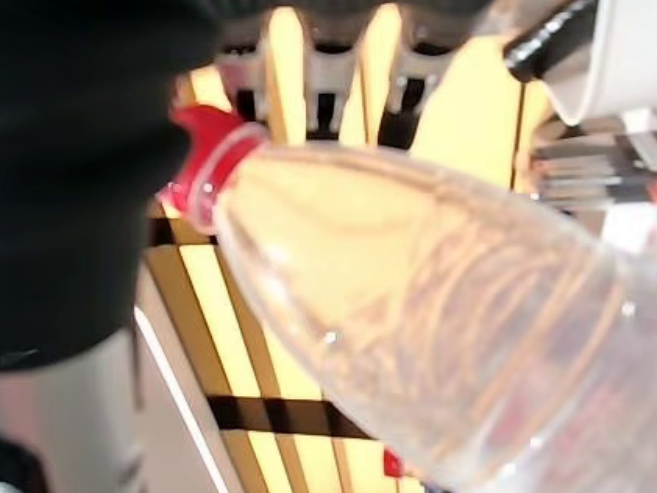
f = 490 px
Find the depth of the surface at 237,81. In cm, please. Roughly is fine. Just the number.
14
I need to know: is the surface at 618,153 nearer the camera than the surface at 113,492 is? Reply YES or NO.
NO
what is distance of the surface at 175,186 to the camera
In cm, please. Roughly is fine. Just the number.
12
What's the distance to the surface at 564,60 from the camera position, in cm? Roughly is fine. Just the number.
49
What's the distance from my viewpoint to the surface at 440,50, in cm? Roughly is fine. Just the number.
13
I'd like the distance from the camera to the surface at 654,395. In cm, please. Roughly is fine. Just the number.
9
